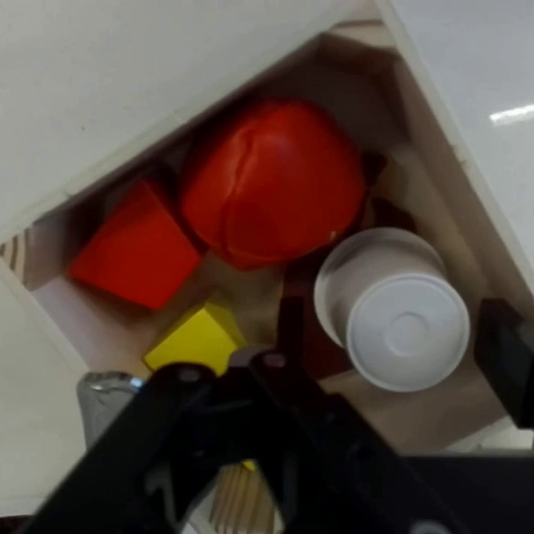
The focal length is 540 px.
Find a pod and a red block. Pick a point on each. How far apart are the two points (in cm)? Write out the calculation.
Pod: pixel (406, 334), depth ≈ 15.9 cm
Red block: pixel (139, 248), depth ≈ 17.0 cm
Offset in the image plane ≈ 8.5 cm
Depth offset = 17.0 − 15.9 = 1.1 cm
Distance = √(offset in the image plane² + depth offset²) = √(8.5² + 1.1²) = 8.6 cm
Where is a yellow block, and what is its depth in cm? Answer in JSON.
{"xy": [202, 337], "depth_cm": 18.9}
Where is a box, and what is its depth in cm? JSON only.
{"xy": [474, 174], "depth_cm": 15.0}
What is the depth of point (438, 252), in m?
0.21
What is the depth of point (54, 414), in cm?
23.5
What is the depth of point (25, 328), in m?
0.23
